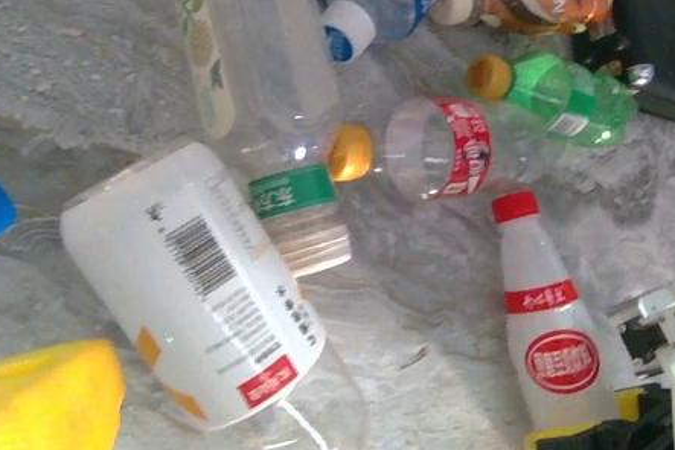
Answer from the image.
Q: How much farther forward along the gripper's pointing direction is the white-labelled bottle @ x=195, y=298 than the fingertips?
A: 10.2 centimetres
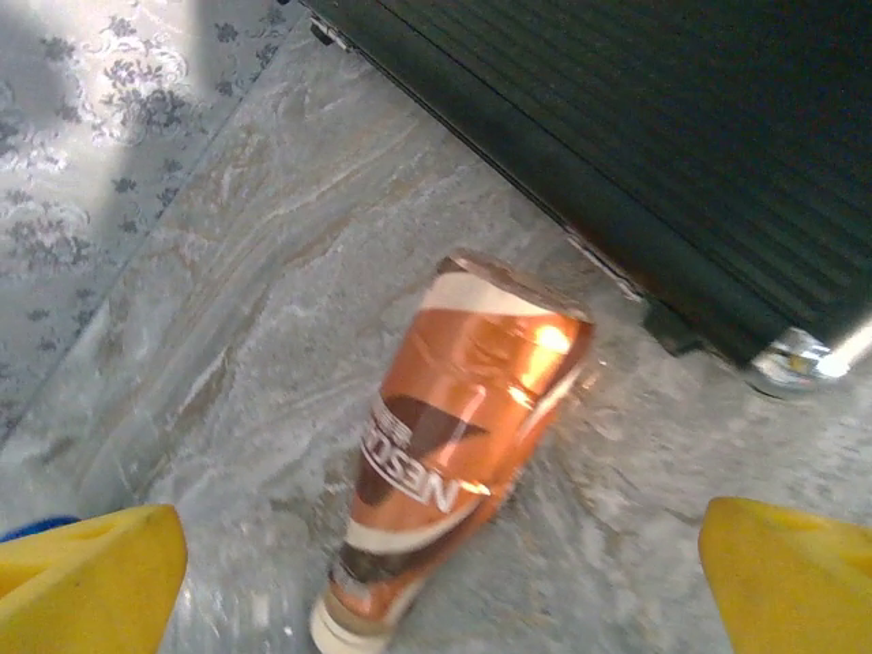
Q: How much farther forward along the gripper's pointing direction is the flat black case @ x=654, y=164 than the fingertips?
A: 7.3 centimetres
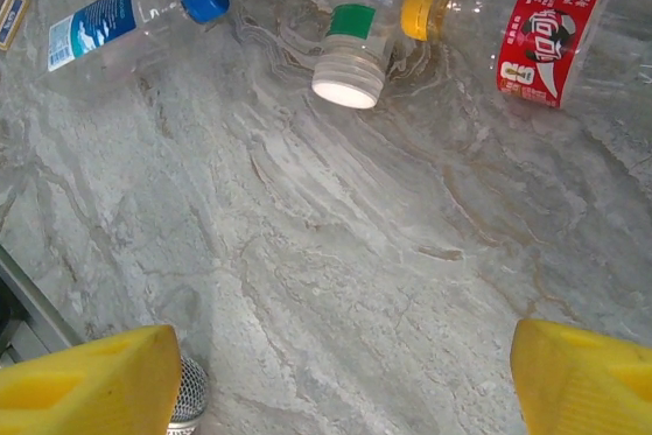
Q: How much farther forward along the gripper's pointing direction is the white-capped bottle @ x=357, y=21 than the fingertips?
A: 19.2 centimetres
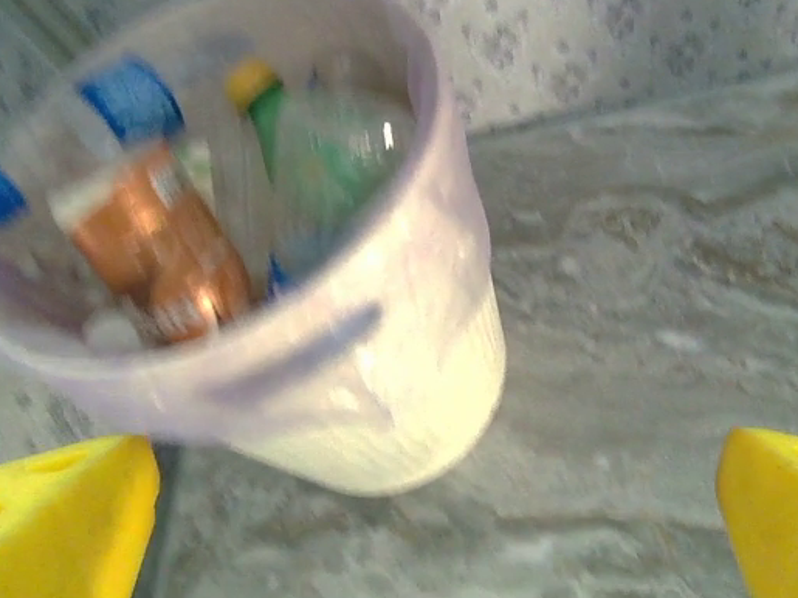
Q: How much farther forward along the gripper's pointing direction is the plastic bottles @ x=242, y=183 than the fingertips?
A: 24.7 centimetres
